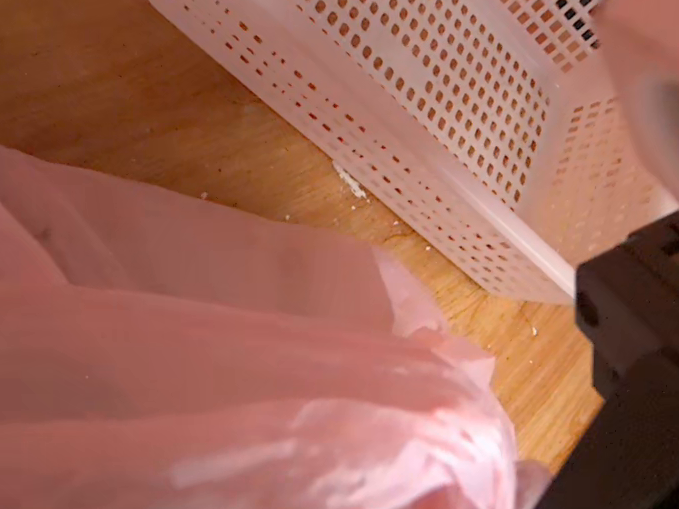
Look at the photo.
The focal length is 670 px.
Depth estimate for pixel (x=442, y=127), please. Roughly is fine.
It's roughly 46 centimetres from the lens.

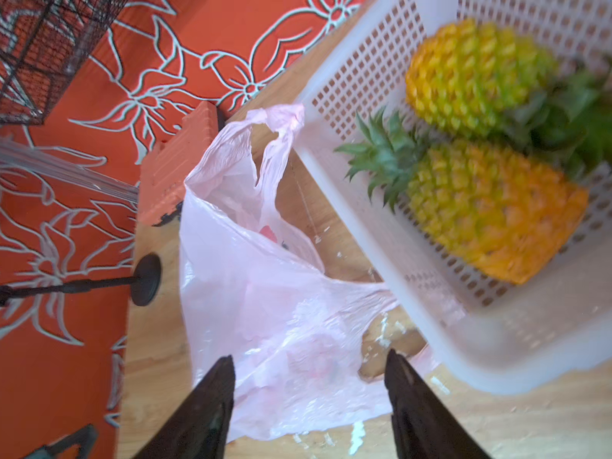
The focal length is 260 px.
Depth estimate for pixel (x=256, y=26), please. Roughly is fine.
It's roughly 49 centimetres from the lens.

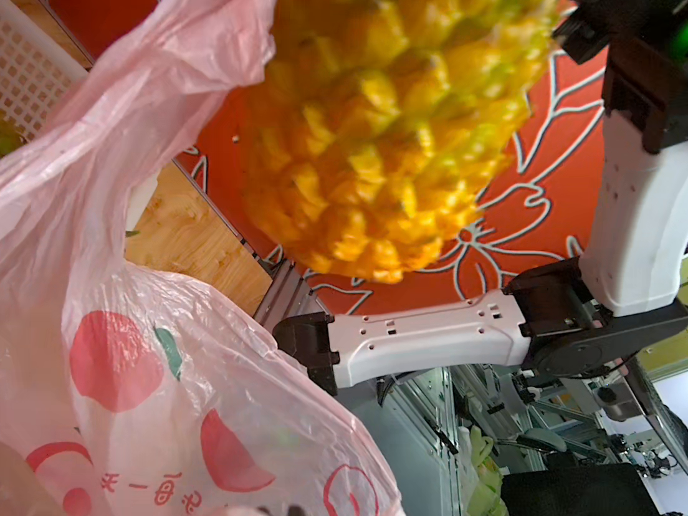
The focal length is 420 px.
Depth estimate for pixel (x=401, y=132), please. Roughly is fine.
It's roughly 13 centimetres from the lens.

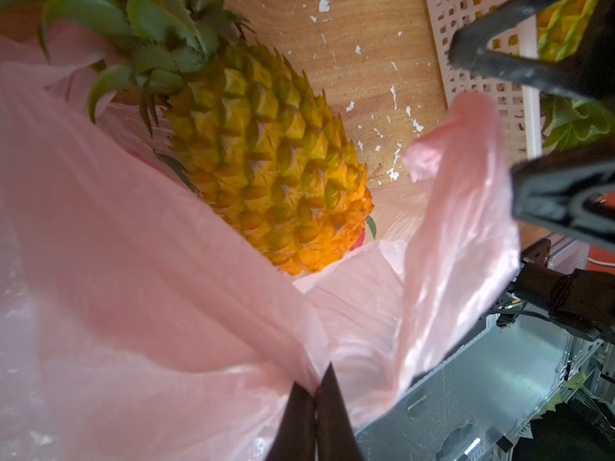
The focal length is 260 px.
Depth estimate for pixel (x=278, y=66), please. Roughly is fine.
It's roughly 13 centimetres from the lens.

